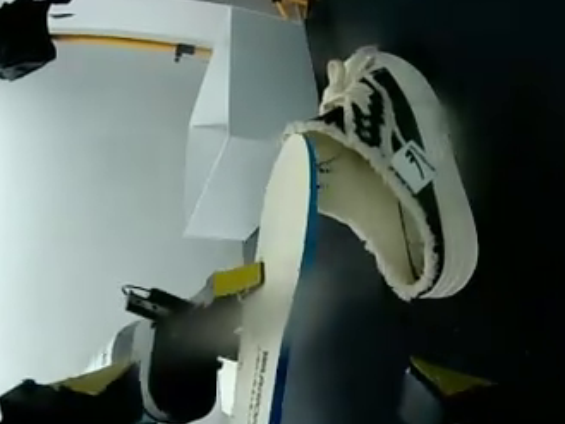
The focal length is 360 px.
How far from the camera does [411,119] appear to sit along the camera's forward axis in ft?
0.933

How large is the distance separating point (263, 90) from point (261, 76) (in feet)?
0.092

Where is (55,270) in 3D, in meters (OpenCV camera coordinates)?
(-0.984, 0.236, 1.338)

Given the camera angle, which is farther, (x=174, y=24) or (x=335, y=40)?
(x=174, y=24)

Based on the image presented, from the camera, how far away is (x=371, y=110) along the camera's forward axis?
28.8cm

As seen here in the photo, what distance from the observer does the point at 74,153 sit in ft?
5.087

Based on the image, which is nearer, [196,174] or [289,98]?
[289,98]

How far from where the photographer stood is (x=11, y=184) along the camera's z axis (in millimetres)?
1369

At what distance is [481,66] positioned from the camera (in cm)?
25.0

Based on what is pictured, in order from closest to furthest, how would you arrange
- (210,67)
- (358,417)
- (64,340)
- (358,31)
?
(358,417) → (358,31) → (210,67) → (64,340)

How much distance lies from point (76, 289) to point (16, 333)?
1.161 ft

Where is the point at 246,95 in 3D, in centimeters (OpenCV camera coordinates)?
(-4.8, -16.0, 47.5)

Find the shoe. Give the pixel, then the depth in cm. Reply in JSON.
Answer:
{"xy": [400, 193], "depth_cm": 24.9}

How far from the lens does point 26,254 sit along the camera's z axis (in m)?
1.303

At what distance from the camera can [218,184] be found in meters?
0.548

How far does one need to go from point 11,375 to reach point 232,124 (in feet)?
4.837

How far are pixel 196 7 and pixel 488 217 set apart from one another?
2224 mm

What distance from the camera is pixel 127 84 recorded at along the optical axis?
5.890ft
